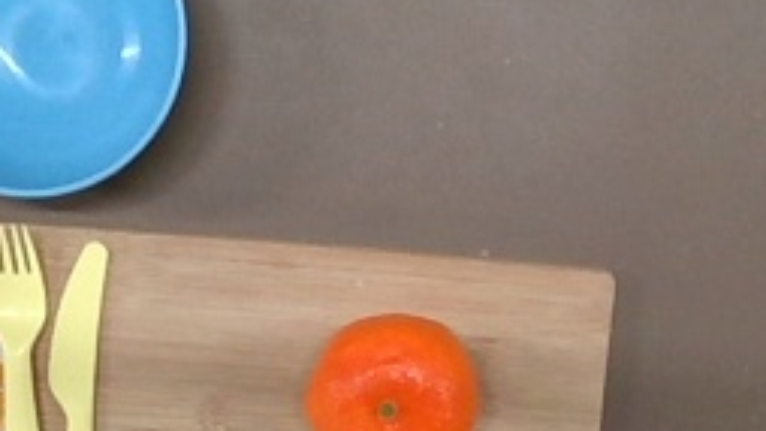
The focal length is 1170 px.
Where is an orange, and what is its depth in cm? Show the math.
Location: (393, 387)
Opposite edges: (306, 399), (477, 399)
Apparent size = 477 - 306 = 171 px
True size ≈ 7.2 cm
Distance = focal length · true size / apparent size = 1170 · 7.2 / 171 = 49.3 cm
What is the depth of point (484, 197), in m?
0.539
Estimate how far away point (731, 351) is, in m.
0.551
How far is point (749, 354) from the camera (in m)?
0.551
